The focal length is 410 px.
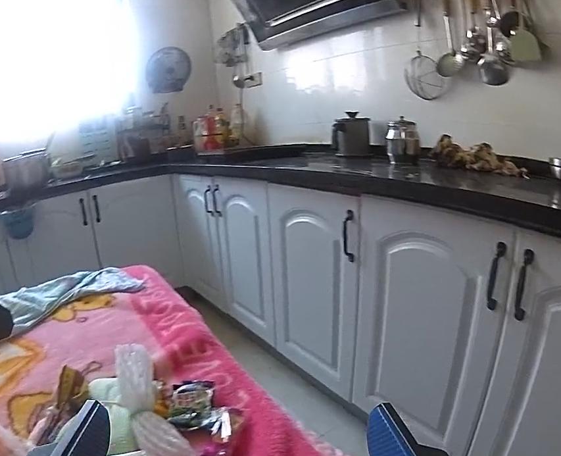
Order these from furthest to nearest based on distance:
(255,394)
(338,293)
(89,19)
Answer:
(89,19)
(338,293)
(255,394)

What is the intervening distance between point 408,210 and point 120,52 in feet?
6.927

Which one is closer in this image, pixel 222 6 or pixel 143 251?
pixel 143 251

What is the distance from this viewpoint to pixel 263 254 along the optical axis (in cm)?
134.9

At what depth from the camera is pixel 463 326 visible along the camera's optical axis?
2.397ft

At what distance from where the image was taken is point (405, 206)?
820 millimetres

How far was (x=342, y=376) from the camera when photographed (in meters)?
1.092

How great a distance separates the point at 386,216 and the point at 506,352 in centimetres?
38.3

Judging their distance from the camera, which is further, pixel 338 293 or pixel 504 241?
pixel 338 293

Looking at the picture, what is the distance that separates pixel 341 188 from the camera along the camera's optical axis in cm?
97.2

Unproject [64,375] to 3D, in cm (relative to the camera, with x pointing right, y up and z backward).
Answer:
(-23.4, -15.3, -37.0)

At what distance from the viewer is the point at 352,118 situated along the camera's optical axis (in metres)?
1.510

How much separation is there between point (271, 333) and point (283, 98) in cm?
120.7

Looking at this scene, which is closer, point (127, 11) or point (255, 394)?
point (255, 394)

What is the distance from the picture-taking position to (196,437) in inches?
13.87

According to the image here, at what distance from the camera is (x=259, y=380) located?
1.367m

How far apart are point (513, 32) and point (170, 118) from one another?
194.8 centimetres

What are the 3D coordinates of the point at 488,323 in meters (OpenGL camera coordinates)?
(0.399, -0.162, -0.680)

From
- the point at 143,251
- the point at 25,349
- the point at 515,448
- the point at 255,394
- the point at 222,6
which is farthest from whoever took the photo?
the point at 222,6

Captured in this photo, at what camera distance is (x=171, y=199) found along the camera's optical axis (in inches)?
76.09

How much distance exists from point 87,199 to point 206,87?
3.799 feet

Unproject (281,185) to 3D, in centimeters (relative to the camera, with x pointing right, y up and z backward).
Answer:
(0.3, 12.6, -118.3)

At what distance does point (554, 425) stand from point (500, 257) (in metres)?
0.329
